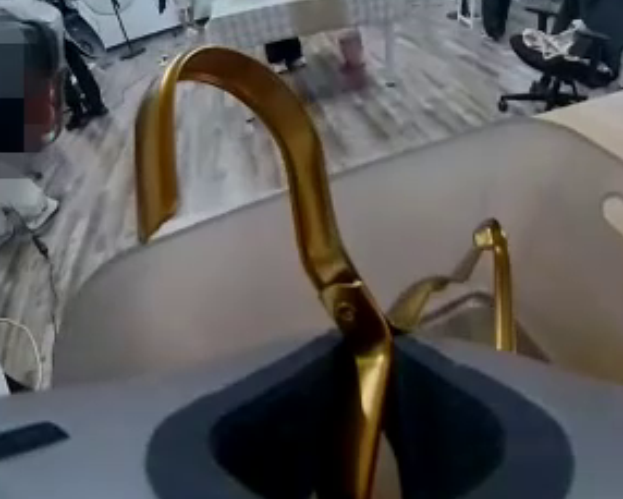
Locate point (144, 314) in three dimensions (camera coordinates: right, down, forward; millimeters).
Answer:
(-104, 43, 204)

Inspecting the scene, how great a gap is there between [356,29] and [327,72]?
447mm

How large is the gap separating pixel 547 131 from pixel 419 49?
3081 mm

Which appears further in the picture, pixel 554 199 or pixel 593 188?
pixel 554 199

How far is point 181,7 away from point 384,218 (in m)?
5.111

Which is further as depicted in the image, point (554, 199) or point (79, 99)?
point (79, 99)

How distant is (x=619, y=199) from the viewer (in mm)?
171

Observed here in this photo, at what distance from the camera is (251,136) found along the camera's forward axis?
2081 millimetres

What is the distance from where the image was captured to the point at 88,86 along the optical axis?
2.723m

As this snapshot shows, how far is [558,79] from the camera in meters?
1.401

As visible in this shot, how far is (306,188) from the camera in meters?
0.102

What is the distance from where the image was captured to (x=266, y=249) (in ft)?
0.710

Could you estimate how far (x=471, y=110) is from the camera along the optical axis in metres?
1.850

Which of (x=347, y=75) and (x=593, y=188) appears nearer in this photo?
(x=593, y=188)

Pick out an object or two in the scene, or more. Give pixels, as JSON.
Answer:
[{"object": "gold metal clothes hanger", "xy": [306, 188]}]

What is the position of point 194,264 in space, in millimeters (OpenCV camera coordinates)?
(-73, 11, 208)

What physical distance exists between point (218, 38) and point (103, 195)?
1222mm

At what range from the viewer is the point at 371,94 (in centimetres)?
216.2
